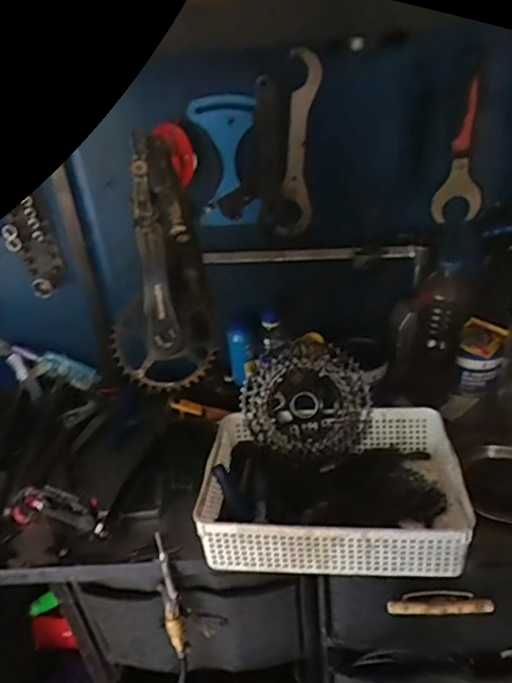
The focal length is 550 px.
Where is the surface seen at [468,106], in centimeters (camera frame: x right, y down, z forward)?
(30.7, -33.9, 79.1)

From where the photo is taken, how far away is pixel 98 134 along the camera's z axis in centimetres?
81.7

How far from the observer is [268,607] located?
771mm

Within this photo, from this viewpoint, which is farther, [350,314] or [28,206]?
[350,314]

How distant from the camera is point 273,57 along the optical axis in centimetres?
76.6

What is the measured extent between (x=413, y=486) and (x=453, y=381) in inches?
10.40

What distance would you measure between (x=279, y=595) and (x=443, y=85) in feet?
2.512

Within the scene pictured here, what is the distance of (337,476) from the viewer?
817 millimetres

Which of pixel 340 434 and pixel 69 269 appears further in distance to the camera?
pixel 69 269

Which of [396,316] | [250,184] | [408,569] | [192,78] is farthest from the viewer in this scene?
[396,316]

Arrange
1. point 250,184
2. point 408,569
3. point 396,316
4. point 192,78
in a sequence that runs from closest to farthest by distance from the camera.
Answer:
point 408,569, point 192,78, point 250,184, point 396,316

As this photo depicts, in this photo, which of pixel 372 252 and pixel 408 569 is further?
pixel 372 252

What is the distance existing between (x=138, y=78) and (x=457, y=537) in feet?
2.361

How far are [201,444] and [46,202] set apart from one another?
0.460m

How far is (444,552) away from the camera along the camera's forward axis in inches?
24.42

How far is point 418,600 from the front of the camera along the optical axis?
770 millimetres

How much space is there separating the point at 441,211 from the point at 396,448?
15.81 inches

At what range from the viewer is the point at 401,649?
83.4cm

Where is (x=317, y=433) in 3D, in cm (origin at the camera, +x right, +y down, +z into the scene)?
(9.5, 14.1, 84.2)

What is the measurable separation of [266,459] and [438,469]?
0.835ft

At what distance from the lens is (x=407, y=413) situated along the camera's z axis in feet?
2.724

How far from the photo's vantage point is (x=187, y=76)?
30.59 inches

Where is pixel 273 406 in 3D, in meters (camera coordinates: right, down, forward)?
(0.028, 0.100, 0.847)
